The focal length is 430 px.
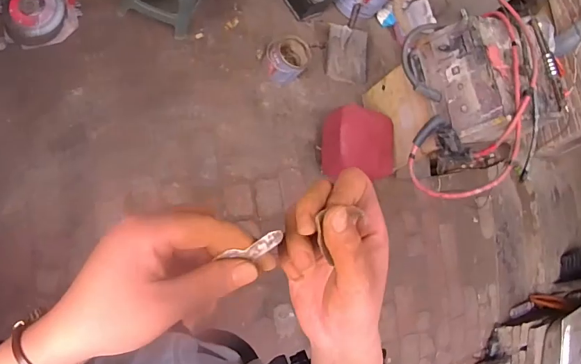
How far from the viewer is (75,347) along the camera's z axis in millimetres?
211

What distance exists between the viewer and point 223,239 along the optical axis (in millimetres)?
240

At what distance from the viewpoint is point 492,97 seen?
1363 millimetres

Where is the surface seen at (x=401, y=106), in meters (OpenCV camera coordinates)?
(0.485, -0.302, 1.785)

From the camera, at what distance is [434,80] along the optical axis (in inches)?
61.46

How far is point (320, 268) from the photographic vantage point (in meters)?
0.31

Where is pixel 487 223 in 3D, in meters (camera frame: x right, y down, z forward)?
(1.227, 0.274, 2.435)

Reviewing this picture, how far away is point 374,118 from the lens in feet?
5.81

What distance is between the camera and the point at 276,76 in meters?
1.84

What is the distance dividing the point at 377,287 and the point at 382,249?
0.086 ft

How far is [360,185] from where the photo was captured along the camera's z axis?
0.940 ft

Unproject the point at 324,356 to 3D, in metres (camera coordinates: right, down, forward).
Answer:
(0.034, 0.137, 0.323)

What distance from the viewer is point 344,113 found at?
1.72 meters
